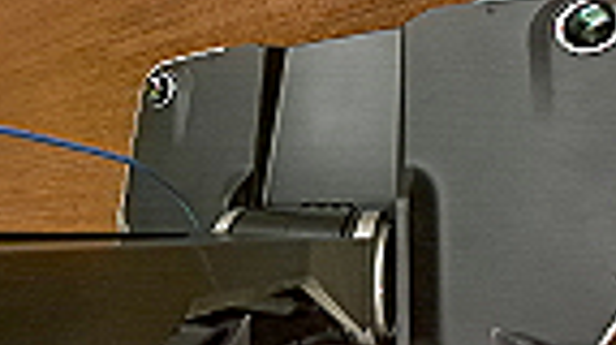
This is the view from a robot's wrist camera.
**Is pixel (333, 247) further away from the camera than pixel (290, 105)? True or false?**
false

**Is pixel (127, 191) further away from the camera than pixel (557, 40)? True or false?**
true

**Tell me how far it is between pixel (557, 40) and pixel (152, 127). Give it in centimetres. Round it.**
approx 51 cm

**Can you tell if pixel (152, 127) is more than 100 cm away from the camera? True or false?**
false

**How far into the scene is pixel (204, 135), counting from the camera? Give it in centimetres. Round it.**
About 53 cm from the camera.

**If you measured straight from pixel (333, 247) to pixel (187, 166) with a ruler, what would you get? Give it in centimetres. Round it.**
approx 31 cm

